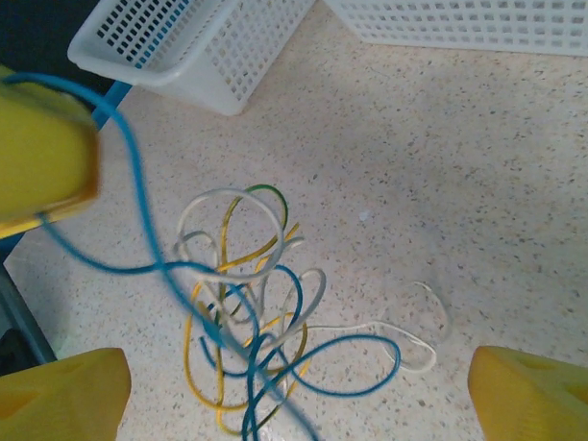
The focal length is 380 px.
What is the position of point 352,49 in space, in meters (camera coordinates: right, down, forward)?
(0.059, -0.173, 0.383)

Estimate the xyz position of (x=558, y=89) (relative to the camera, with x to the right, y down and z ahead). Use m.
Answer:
(0.189, -0.093, 0.269)

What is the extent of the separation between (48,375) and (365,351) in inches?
8.34

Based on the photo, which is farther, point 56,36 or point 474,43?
point 56,36

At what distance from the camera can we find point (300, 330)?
0.28 meters

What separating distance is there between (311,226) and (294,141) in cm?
9.7

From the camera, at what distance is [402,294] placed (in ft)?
0.85

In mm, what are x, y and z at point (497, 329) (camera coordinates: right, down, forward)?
(123, 66, 225)

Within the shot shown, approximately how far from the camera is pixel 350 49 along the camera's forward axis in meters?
0.38

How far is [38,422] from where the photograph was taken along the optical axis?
64 millimetres

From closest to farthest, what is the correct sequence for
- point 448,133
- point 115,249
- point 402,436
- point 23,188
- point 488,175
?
1. point 23,188
2. point 402,436
3. point 488,175
4. point 448,133
5. point 115,249

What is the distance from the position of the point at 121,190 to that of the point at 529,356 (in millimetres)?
477

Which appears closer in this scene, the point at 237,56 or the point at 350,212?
the point at 350,212

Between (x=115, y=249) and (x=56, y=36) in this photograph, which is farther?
(x=56, y=36)

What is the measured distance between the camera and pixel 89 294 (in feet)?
1.36

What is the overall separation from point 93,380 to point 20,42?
0.63 meters

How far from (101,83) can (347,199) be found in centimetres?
51.4

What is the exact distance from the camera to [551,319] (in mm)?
215

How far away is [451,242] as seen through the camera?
0.850ft

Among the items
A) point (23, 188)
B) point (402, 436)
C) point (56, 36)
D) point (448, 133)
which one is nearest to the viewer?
point (23, 188)

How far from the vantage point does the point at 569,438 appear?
0.202 feet

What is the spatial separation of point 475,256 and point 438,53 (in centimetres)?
19.0

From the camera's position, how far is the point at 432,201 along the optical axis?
27.7 cm
